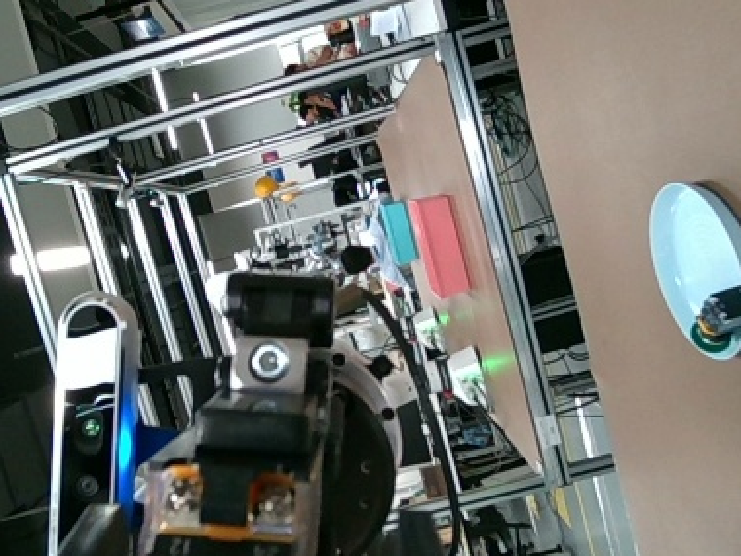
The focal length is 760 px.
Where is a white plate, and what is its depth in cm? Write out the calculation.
Location: (701, 248)
Opposite edges: (681, 185), (732, 356)
Size in the image = sqrt((732 - 681)^2 + (356 - 185)^2) = 178 px
Physical size ≈ 17.5 cm
Distance = focal length * physical size / size in the image = 760 * 17.5 / 178 = 74.7 cm
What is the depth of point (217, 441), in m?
0.164
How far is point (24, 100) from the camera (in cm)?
129.2
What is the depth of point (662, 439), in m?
1.035
